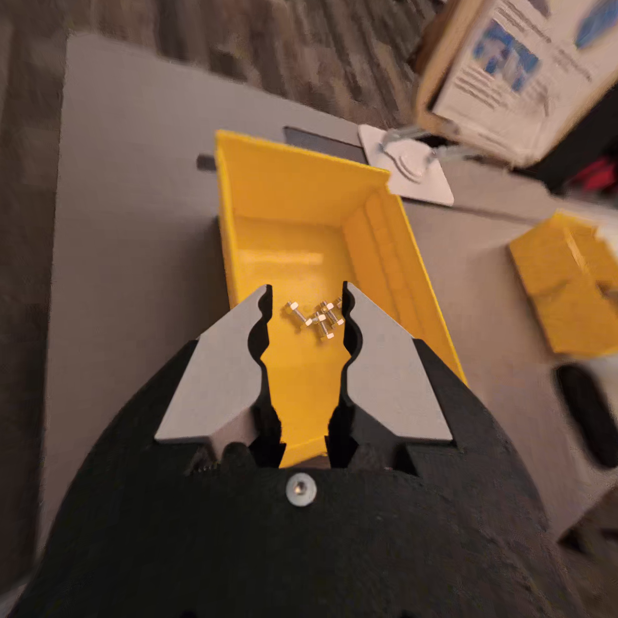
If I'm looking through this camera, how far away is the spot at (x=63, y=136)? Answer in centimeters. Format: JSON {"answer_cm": 27.4}
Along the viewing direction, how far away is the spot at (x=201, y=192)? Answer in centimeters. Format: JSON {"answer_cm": 32.2}
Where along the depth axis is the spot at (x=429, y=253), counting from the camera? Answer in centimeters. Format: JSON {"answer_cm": 48.0}
